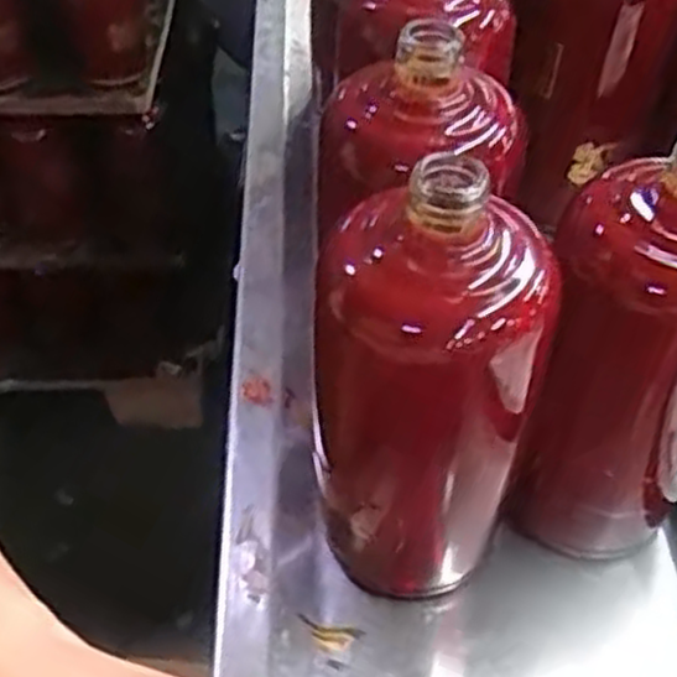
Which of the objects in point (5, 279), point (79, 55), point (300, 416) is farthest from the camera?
point (5, 279)

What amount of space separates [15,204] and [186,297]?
259 millimetres

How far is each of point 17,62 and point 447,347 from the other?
2.758ft

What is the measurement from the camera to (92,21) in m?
0.993

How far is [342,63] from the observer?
485 millimetres

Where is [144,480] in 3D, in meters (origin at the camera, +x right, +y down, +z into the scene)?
(-0.275, 0.201, 1.353)

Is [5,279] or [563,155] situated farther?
[5,279]

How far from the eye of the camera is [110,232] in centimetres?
115.4

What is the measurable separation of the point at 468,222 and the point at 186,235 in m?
0.970

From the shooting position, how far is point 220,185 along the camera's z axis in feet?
4.021

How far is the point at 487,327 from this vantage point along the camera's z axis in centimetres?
30.9

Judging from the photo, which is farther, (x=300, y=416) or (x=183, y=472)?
(x=183, y=472)

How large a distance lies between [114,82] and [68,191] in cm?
16.9

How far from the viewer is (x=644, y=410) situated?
1.185 ft

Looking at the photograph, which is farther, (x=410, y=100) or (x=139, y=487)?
(x=139, y=487)

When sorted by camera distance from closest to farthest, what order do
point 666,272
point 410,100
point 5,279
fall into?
point 666,272 → point 410,100 → point 5,279

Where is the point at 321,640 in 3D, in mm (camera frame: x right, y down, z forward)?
(-7, 125, 394)

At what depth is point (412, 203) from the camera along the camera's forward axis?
1.006 feet

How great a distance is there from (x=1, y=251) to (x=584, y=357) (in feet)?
3.085

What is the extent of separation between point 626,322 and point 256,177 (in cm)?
32.7

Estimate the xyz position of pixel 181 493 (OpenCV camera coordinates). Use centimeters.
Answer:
(-22.1, 21.8, 134.6)

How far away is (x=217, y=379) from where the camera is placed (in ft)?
4.286

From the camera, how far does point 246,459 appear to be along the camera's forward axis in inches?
17.73
